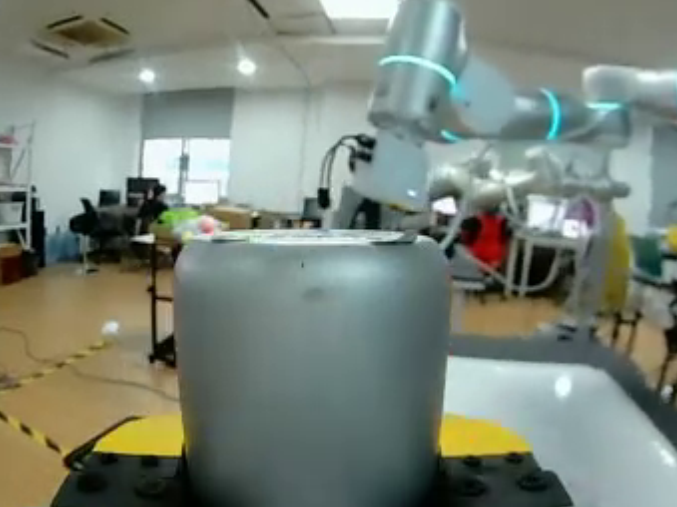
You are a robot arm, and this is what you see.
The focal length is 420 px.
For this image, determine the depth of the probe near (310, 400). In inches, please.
2.5 inches.
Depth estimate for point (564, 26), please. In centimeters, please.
284.5 centimeters.
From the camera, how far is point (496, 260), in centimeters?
421.0 centimeters.
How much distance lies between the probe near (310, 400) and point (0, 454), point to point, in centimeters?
183.7 centimeters.
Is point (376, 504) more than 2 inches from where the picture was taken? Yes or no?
Yes.
